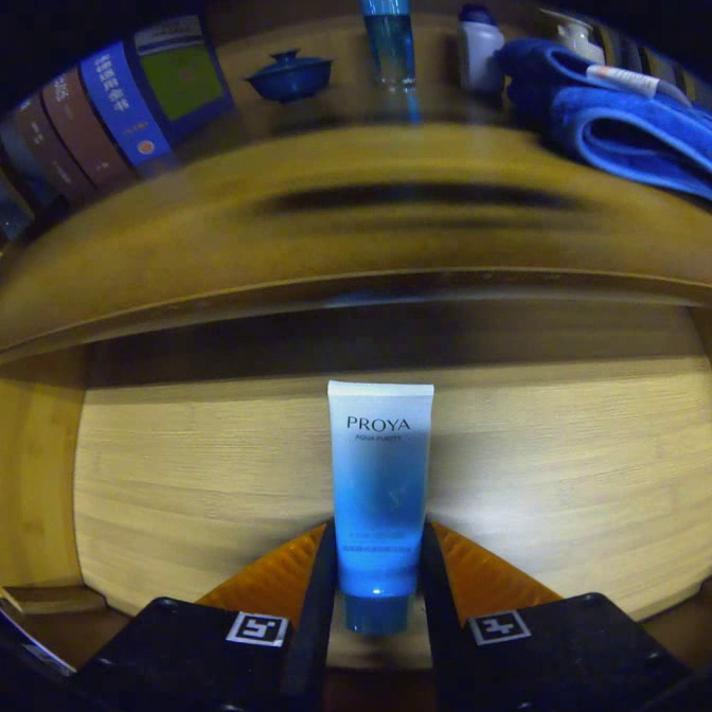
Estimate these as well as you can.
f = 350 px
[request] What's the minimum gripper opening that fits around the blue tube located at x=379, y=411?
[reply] 3.3 cm, roughly.
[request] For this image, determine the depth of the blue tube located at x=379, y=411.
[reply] Roughly 11.8 cm from the viewpoint.
